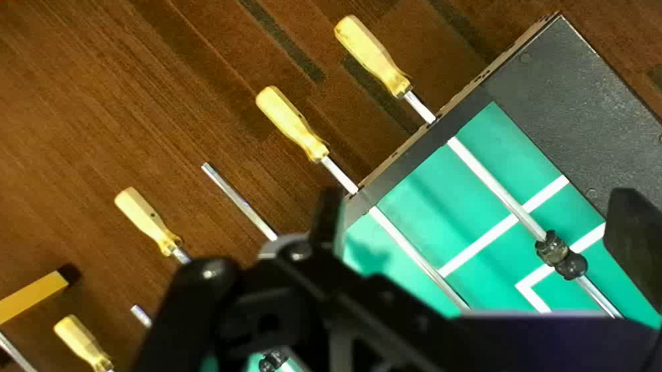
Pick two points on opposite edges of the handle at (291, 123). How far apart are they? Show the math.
Actual size ≈ 12.1 cm
Opposite edges: (261, 91), (323, 158)
Size in pixels = √((323 - 261)² + (158 - 91)²) = 91 px
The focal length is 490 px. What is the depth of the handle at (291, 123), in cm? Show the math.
Depth = focal length × actual size / size in pixels = 490 × 12.1 / 91 = 65.2 cm
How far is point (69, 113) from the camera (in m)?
1.585
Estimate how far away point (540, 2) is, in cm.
129.0
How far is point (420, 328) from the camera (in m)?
0.084
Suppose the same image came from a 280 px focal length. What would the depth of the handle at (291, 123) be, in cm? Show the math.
Depth = focal length × actual size / size in pixels = 280 × 12.1 / 91 = 37.2 cm
